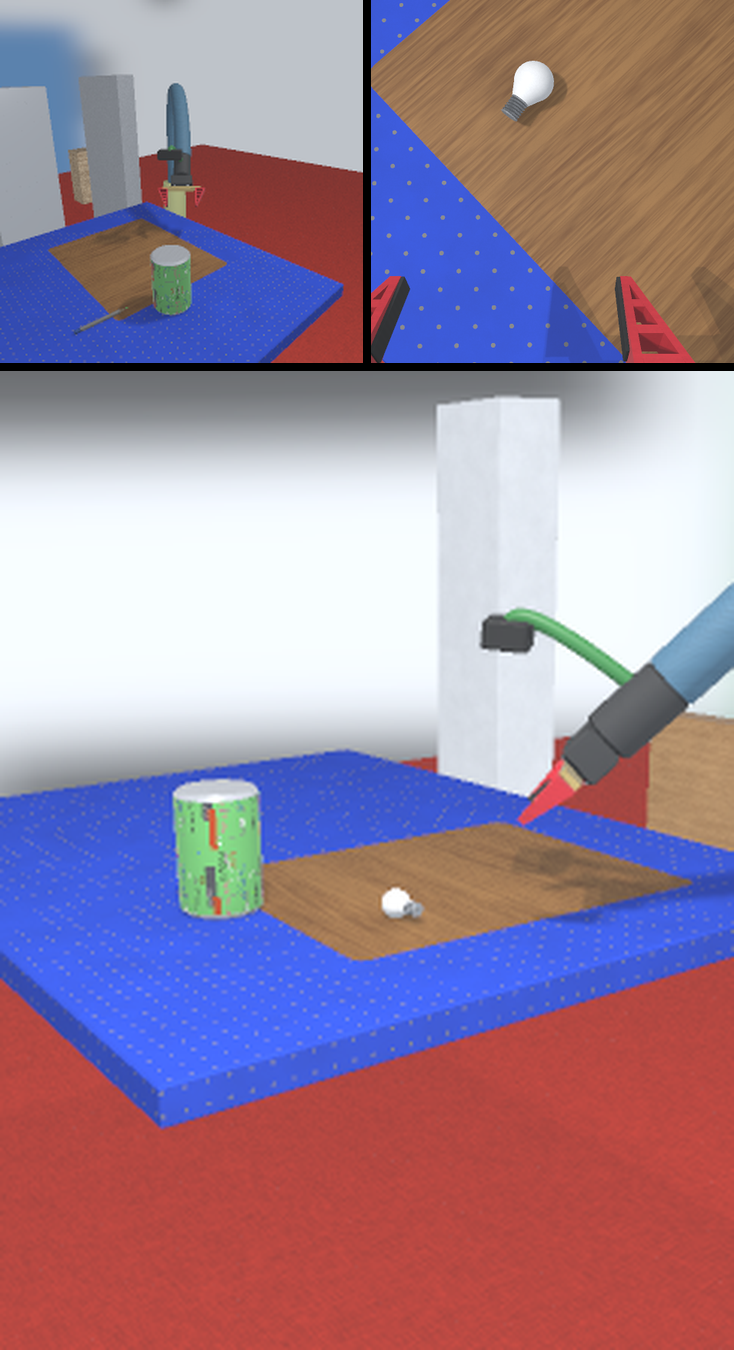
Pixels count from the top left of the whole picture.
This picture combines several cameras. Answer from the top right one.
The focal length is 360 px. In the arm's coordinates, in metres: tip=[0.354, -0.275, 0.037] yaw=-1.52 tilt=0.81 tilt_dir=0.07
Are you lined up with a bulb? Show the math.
Bulb: pixel (528, 87)
Spot straight below the gripper: (539, 258)
Offset right in the image: about -0.006 m
Offset up in the image: about 0.101 m
Image right, in the arm's axes = (cos(yaw), sin(yaw)) = (cos(-1.52), sin(-1.52)) = (0.051, -0.999)
Image up, in the arm's axes = (-sin(yaw), cos(yaw)) = (0.999, 0.051)
Move = offset right * image right + offset up * image up = -0.006 * (0.051, -0.999) + 0.101 * (0.999, 0.051) = (0.101, 0.011) m
New position = tip + move = (0.354, -0.275) + (0.101, 0.011) = (0.455, -0.264) m
Length of the move = sqrt(0.101^2 + 0.011^2) = 0.102 m
Lined up (within 0.02 m)? 0.102 >= 0.02, so no
